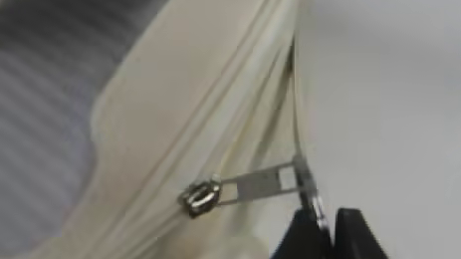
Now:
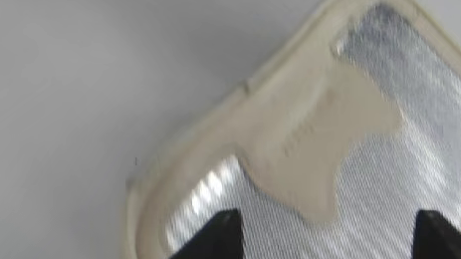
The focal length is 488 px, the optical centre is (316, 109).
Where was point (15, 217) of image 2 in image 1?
out of view
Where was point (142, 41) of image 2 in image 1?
out of view
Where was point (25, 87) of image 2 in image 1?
out of view
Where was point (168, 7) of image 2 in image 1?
out of view
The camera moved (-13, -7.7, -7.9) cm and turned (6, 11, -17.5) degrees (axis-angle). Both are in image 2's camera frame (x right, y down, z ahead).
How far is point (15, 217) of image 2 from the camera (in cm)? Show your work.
Same point in image 1: out of view, so can't triangulate
Depth: about 28.8 cm
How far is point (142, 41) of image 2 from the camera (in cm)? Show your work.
Same point in image 1: out of view, so can't triangulate
Depth: about 35.9 cm
